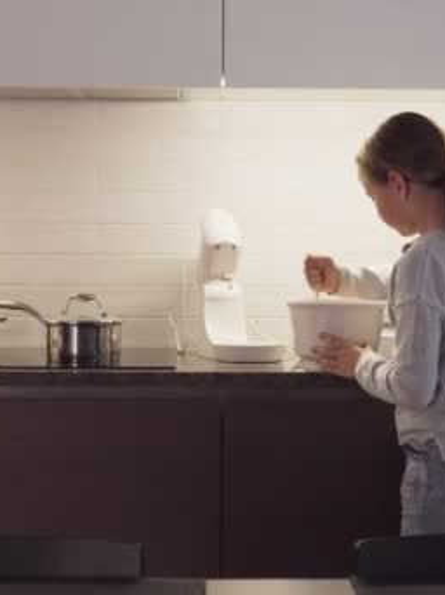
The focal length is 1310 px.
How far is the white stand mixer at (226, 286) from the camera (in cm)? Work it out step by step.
Opposite edges: (210, 209), (270, 363)
Real size ≈ 39.1 cm
Apparent size = sqrt((270 - 210)^2 + (363 - 209)^2) = 165 px
Depth = focal length * real size / apparent size = 1310 * 39.1 / 165 = 310.4 cm
